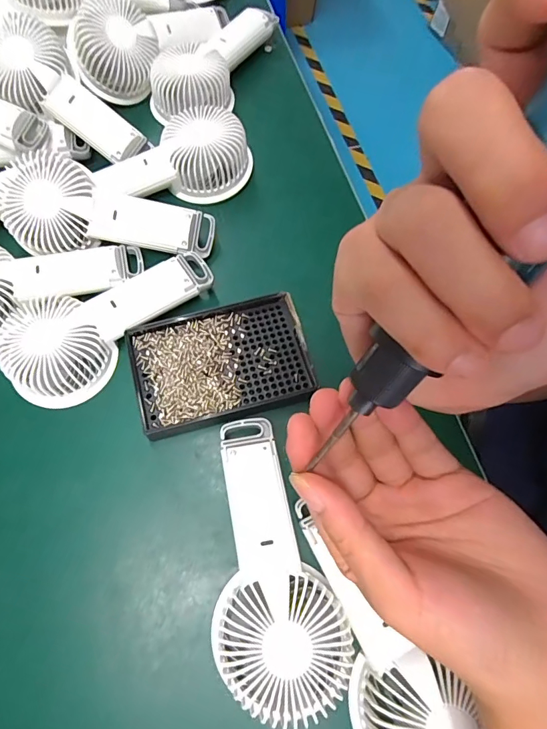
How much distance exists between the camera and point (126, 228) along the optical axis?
1.095 feet

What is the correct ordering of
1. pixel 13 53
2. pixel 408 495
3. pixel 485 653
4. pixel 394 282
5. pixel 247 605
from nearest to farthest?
pixel 394 282 < pixel 485 653 < pixel 408 495 < pixel 247 605 < pixel 13 53

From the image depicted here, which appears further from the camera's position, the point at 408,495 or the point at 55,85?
the point at 55,85

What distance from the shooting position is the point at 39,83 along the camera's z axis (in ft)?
1.153

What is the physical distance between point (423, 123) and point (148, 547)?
0.936 feet

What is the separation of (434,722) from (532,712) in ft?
0.303

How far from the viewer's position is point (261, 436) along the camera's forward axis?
0.288m

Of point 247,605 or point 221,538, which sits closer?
point 247,605

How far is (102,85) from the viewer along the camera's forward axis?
0.400 meters

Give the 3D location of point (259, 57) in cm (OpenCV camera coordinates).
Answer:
(-2.0, -34.7, 46.4)

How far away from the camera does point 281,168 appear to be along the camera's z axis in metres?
0.428

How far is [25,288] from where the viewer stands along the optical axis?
307 millimetres

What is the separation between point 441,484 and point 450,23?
1.832 m

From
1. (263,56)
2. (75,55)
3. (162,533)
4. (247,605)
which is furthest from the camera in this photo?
(263,56)

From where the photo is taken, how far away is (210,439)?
30.4cm

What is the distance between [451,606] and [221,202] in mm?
361

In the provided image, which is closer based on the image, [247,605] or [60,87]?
[247,605]

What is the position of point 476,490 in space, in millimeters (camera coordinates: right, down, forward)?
(93, 59, 195)

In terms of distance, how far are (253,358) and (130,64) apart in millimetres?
328

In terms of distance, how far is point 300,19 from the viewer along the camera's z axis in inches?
58.07

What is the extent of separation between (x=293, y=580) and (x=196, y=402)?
0.136 meters

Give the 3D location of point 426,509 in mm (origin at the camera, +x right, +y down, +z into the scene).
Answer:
(71, 70, 197)

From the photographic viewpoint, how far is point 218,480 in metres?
0.293
